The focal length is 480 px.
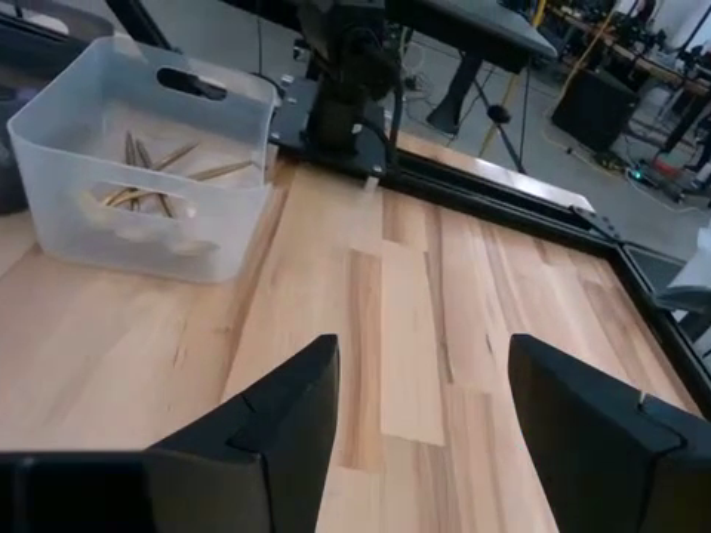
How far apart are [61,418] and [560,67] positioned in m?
5.352

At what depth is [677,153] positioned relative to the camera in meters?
4.321

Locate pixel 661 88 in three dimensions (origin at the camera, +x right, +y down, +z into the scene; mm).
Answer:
(2882, -1682, 4294)

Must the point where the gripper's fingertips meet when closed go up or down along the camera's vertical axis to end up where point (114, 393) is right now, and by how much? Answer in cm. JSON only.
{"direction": "down", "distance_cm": 4.6}

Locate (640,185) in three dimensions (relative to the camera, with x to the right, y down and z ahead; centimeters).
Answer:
(241.3, -68.3, 387.4)

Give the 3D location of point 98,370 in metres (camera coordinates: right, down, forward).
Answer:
(-0.134, 0.055, 0.258)

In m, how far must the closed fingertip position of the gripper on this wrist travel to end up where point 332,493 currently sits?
0.169

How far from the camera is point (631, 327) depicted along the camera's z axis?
18.11 inches

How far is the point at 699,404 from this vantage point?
392 mm

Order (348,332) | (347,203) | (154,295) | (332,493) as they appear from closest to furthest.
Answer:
(332,493), (154,295), (348,332), (347,203)

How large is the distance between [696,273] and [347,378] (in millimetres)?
2180

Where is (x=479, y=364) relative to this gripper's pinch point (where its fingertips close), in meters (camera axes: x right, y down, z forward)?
(0.075, 0.054, 0.242)

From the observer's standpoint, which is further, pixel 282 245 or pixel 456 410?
pixel 282 245

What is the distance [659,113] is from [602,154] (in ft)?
3.101

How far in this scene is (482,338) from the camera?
376 millimetres

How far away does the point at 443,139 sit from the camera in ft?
10.650

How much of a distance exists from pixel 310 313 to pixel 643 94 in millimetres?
4886

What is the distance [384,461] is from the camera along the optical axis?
26.6 cm

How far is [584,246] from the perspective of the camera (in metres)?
0.556

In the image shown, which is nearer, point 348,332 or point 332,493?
point 332,493

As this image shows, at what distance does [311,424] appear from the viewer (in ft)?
0.251

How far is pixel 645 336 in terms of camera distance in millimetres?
456

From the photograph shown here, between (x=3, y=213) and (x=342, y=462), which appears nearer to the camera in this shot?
(x=342, y=462)

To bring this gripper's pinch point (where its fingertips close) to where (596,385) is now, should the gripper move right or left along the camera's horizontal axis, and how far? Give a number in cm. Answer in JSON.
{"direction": "right", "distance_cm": 2.2}

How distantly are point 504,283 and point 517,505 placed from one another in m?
0.223

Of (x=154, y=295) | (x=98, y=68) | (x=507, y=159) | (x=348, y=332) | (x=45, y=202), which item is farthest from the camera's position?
(x=507, y=159)

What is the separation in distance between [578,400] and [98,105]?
1.432 feet
